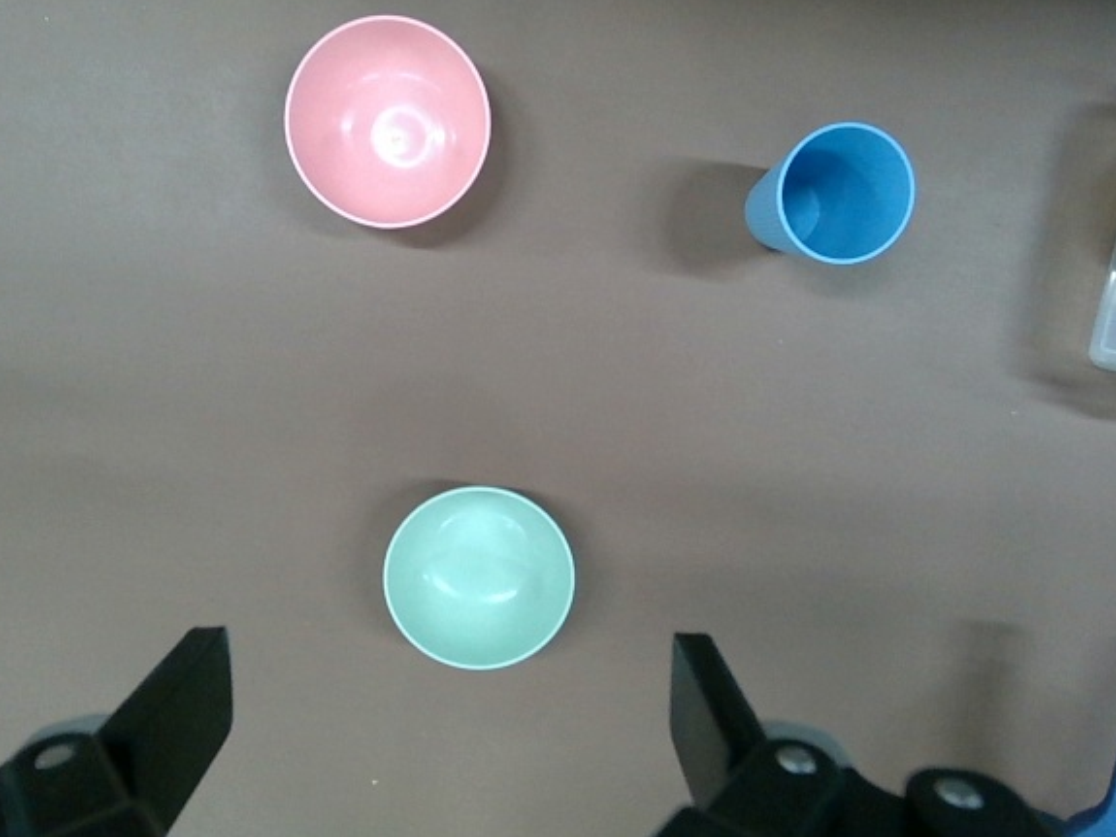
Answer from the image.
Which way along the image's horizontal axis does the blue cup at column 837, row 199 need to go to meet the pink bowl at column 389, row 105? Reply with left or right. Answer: left
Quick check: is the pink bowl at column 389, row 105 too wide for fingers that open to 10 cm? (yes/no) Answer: yes
